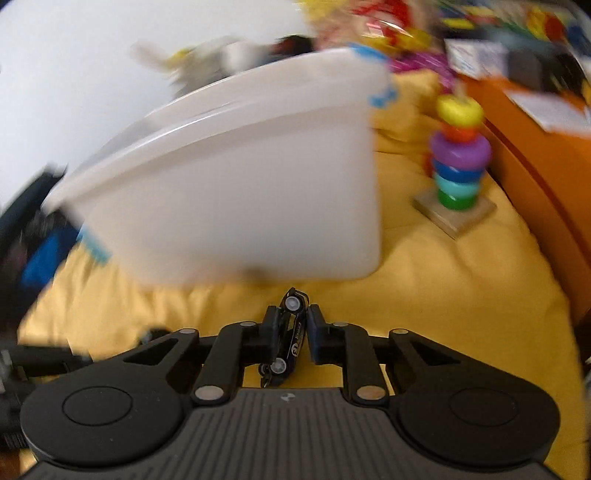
depth from camera for the bin at pixel (241, 191)
Give it in cm.
About 15.1cm.

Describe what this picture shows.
A black gripper holds a small dark toy car over a yellow cloth, with a tilted white plastic bin and a colorful ring stacker behind it.

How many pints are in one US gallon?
8 pints

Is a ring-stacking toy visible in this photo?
Yes, it is.

Is the surface at (454, 173) or the surface at (197, 150) the nearer one?
The surface at (197, 150).

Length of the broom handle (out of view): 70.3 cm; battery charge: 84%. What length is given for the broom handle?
The broom handle's length is given as 70.3 cm.

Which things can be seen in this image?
A black gripper, a small black toy car, a white plastic bin, a colorful ring stacker, a yellow cloth and some blurry items in the background are in view.

